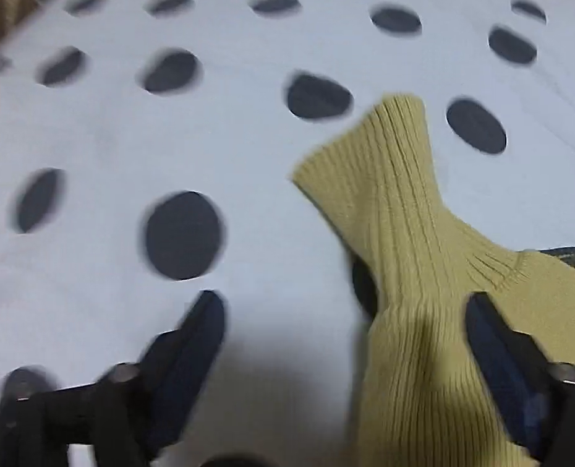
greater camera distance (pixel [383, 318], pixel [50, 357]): Pixel [50, 357]
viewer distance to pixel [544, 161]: 270 mm
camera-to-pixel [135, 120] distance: 301 mm
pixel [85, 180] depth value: 272 mm
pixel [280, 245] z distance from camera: 246 mm
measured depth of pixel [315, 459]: 181 mm
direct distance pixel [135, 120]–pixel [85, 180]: 69 mm
